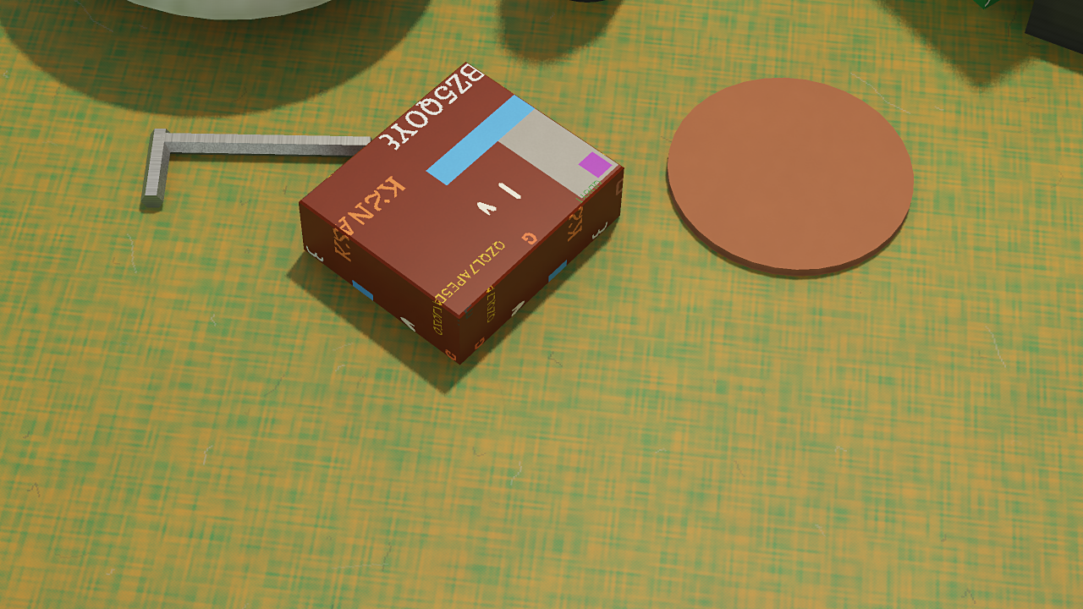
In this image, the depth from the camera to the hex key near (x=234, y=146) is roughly 769 millimeters.
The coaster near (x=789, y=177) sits 769 millimeters from the camera.
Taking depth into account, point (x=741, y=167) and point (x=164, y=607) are 263 millimeters apart.
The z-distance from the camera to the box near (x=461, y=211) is 725 millimeters.
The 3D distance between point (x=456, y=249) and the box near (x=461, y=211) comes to 17 millimeters.
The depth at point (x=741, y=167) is 771 millimeters.
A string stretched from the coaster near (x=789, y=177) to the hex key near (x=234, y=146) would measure 203 millimeters.
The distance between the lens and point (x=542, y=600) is 672 millimeters.
